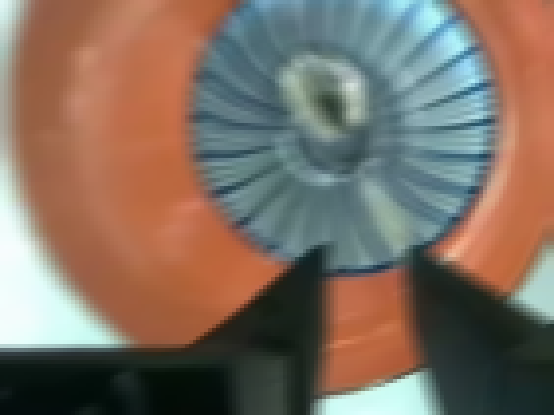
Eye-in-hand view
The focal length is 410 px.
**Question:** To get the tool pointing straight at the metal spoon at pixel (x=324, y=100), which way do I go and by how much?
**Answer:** Left by 0.015 meters, then up by 0.028 meters.

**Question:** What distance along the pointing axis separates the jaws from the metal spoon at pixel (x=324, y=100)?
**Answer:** 0.110 meters.

